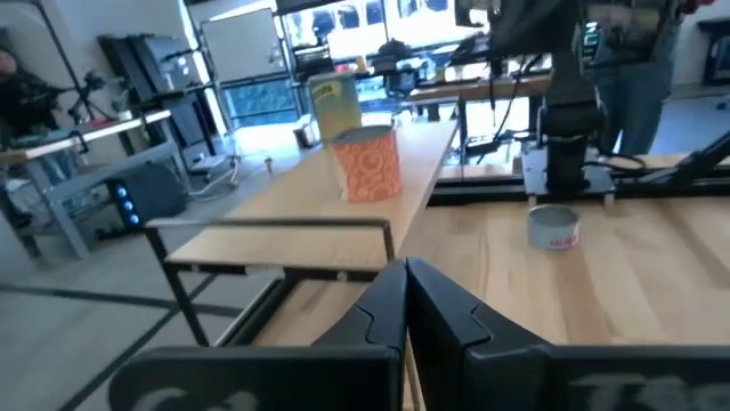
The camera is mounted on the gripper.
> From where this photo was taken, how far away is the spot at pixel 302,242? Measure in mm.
289 mm, roughly.
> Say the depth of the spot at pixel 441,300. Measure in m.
Approximately 0.076 m.
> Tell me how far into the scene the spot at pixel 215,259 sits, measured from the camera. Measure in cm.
About 28.8 cm from the camera.
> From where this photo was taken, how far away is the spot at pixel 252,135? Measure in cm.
The depth is 436.9 cm.
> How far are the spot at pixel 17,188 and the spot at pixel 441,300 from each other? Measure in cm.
My estimate is 380.3 cm.
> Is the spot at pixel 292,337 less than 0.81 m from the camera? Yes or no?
yes
